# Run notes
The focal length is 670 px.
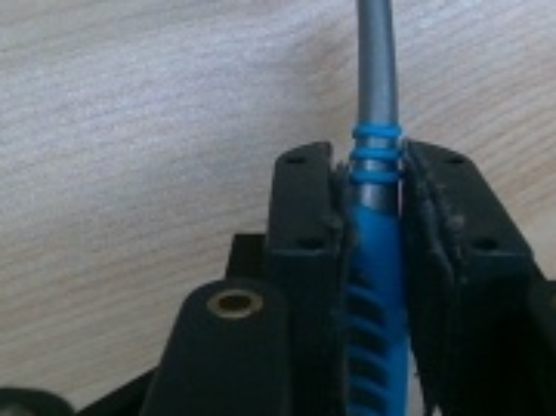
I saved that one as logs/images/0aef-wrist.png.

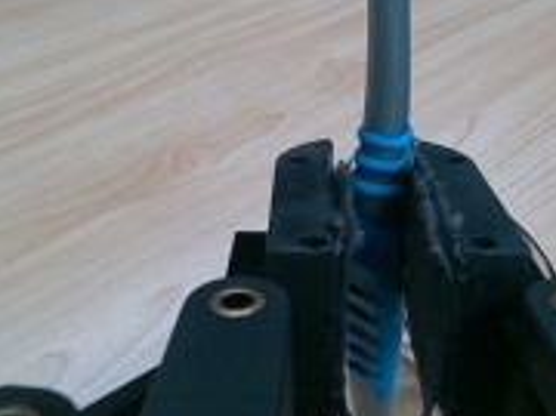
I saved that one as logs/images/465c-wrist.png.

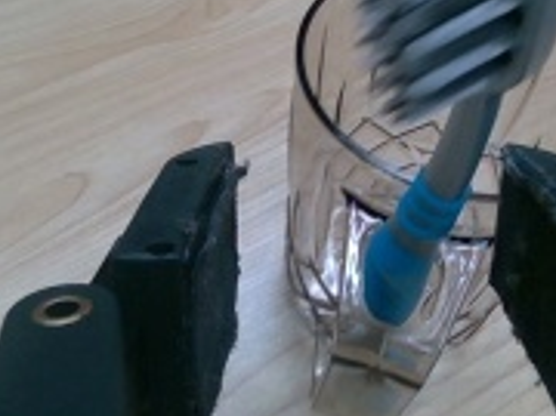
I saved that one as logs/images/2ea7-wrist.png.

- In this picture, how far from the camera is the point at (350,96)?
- Around 0.191 m.
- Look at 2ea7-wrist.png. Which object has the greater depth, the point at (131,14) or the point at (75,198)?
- The point at (131,14).
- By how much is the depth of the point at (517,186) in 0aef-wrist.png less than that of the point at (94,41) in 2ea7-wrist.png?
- 0.151 m.
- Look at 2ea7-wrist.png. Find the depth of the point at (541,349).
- Around 0.089 m.
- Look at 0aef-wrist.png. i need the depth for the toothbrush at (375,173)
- Around 0.097 m.
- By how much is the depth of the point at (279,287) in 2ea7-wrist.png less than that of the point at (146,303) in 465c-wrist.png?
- 0.048 m.
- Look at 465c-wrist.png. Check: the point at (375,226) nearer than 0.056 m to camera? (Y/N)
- N.
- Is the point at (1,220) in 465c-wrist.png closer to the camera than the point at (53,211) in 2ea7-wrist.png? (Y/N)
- N.
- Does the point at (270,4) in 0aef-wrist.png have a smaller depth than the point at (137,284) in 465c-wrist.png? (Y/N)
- Y.
